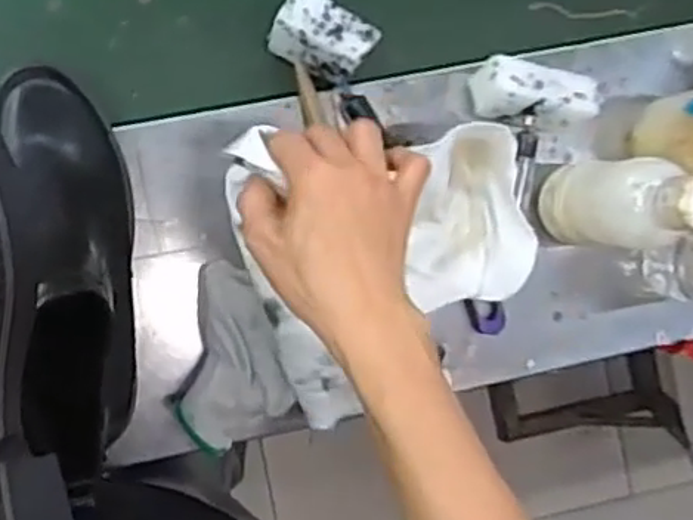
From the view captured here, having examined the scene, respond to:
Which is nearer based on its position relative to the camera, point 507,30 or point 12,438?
point 12,438

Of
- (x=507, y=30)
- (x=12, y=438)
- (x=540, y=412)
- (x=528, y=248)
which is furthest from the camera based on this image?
(x=540, y=412)

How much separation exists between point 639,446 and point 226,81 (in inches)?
48.11

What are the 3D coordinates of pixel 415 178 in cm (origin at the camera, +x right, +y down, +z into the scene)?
(3.5, -4.5, 47.8)

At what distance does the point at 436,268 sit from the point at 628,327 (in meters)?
0.175

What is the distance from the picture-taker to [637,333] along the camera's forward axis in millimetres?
686

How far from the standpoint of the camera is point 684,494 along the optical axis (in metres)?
1.698

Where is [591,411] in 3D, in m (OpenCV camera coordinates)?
(0.408, 0.259, 1.589)

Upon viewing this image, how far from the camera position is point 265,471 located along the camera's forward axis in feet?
4.589

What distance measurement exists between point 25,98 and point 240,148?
14.3cm

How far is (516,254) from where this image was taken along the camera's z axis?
1.999ft

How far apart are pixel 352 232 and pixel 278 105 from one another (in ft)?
0.632

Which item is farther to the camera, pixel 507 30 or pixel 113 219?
pixel 507 30

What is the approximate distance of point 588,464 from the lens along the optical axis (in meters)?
1.610

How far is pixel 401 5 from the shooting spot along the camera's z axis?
0.659m

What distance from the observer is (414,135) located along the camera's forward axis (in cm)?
61.7

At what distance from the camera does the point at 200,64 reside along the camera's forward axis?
23.55 inches

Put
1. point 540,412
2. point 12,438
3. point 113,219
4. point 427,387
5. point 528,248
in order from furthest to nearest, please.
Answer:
point 540,412, point 528,248, point 113,219, point 427,387, point 12,438

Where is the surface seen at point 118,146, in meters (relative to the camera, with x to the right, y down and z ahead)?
(-0.151, -0.075, 0.541)

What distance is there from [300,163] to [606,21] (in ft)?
1.204

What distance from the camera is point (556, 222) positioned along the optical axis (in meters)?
0.628

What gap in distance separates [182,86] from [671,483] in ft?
4.466
